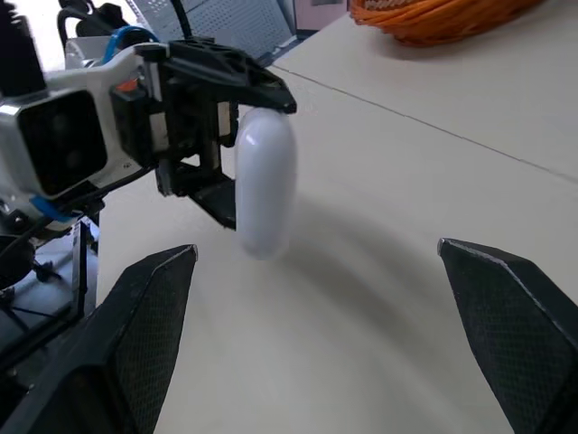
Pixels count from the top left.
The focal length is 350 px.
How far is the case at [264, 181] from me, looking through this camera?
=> Approximately 11.7 cm
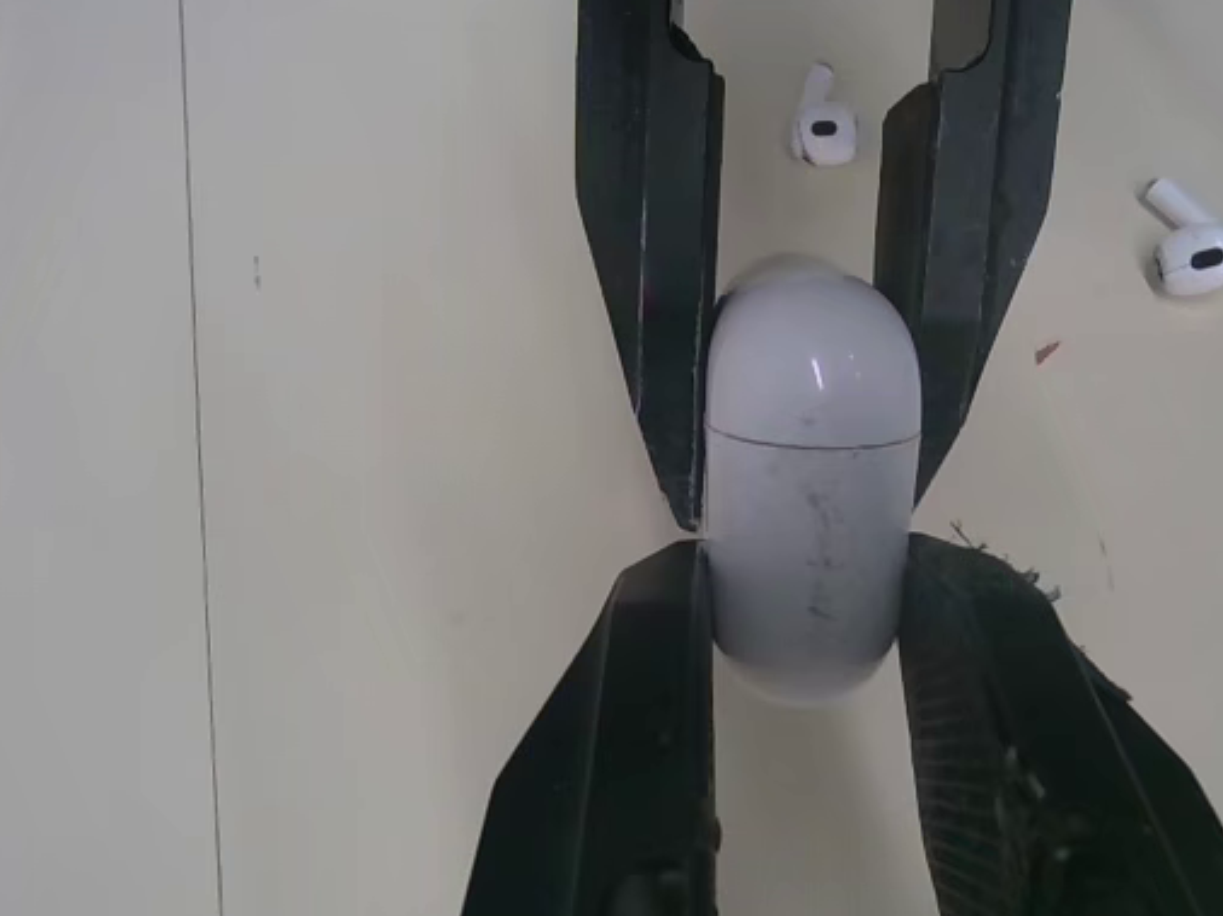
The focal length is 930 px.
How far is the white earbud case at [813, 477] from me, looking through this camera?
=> Approximately 8.2 cm
